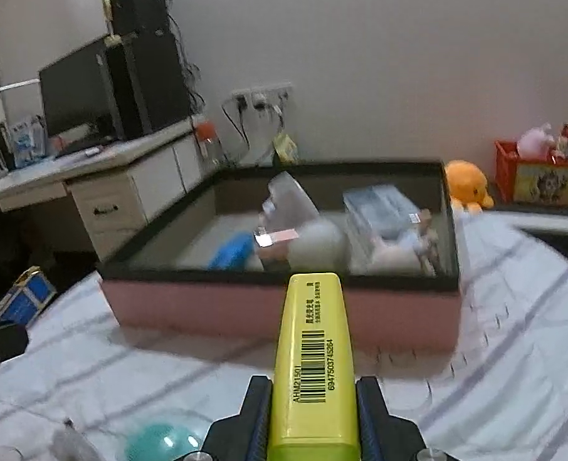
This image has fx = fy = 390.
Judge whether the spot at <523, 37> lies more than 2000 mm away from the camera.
no
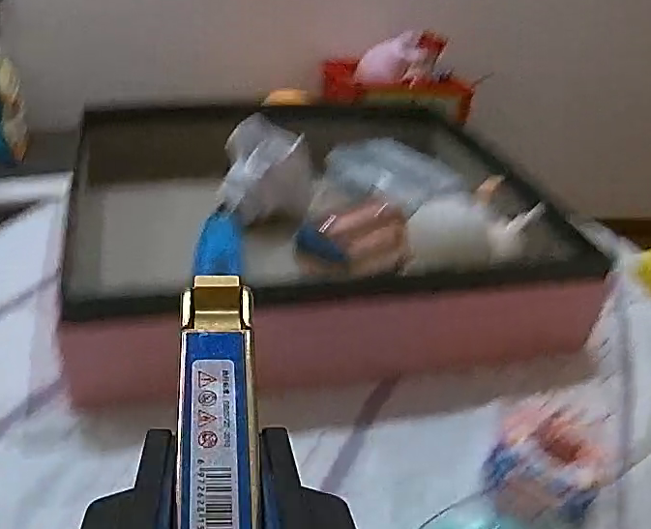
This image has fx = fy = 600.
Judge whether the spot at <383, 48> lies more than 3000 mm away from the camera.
no
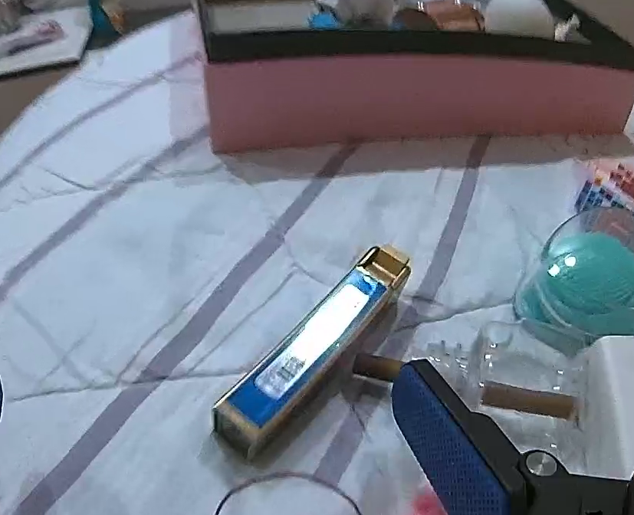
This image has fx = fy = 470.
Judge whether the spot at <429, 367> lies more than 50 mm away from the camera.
yes
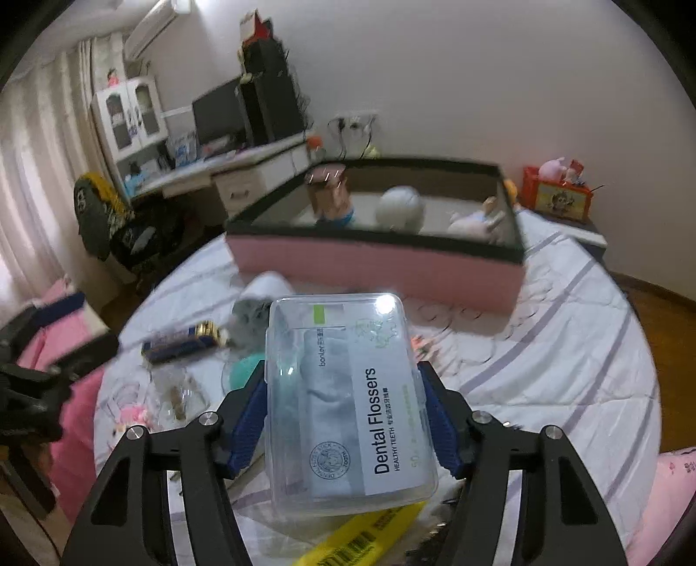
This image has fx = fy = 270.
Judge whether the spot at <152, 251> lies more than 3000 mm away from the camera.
no
